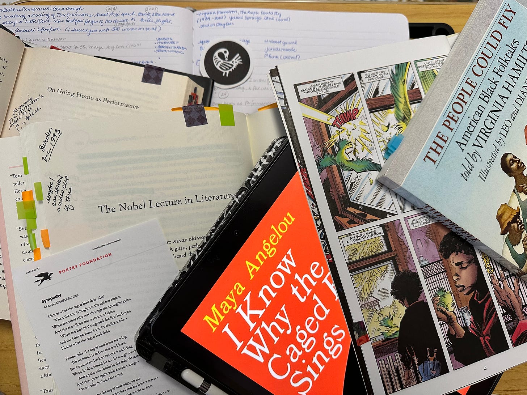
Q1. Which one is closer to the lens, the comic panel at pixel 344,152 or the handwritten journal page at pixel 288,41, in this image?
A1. the comic panel

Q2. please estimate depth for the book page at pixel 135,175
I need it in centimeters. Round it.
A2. 28 cm

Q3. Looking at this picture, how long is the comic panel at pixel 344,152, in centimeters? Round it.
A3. 9 cm

